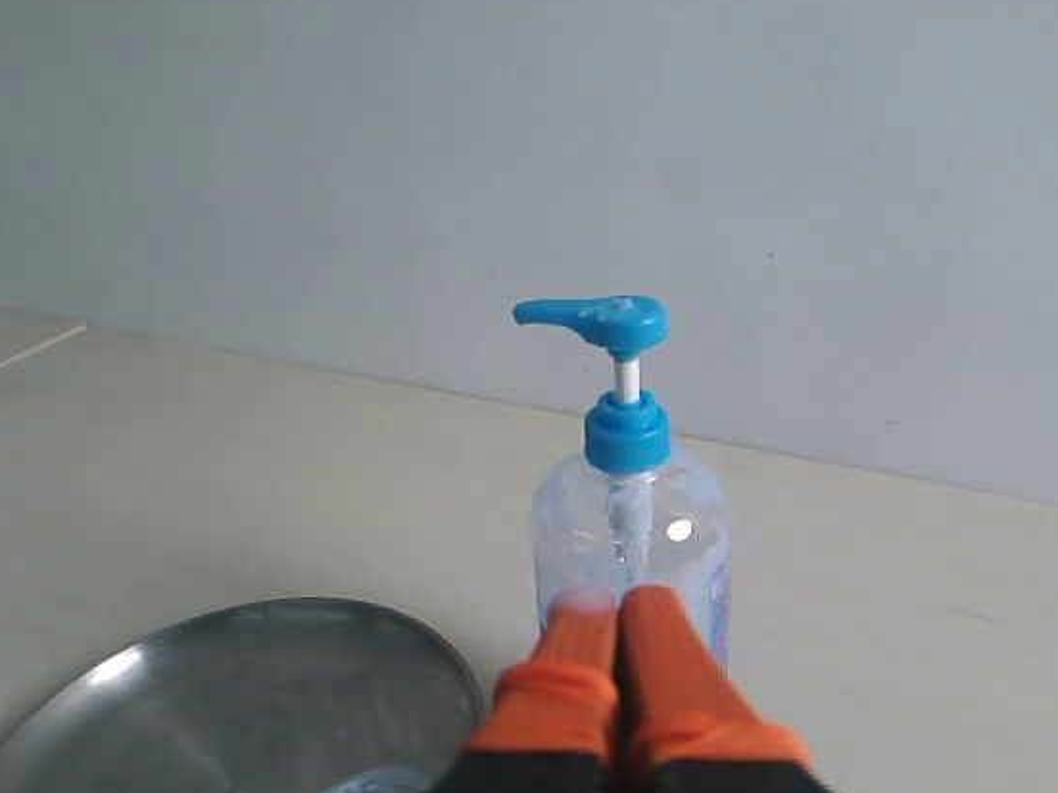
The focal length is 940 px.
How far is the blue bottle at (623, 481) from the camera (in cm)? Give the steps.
Physical size ≈ 7.1 cm
Edges: (539, 488), (715, 475)
Apparent size = √((715 - 539)² + (488 - 475)²) = 176 px
Depth = focal length · physical size / apparent size = 940 · 7.1 / 176 = 37.9 cm
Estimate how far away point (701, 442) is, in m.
0.72
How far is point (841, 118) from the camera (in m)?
0.56
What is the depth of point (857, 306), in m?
0.62
